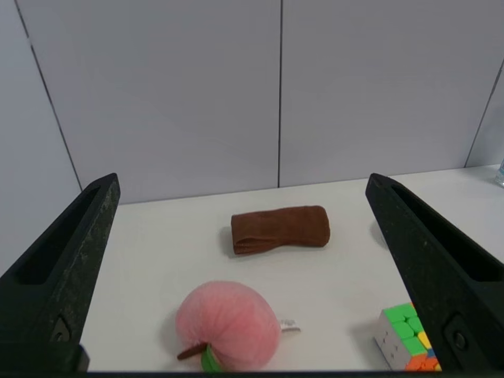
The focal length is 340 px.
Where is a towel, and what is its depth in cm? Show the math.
Position in the image: (281, 228)
Endpoints: (231, 235), (329, 224)
Apparent size = sqrt((329 - 231)^2 + (235 - 224)^2) = 99 px
Physical size: about 15.5 cm
Distance = focal length * physical size / apparent size = 340 * 15.5 / 99 = 53.2 cm
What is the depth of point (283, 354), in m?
0.406
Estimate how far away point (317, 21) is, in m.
0.538
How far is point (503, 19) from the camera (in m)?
0.552
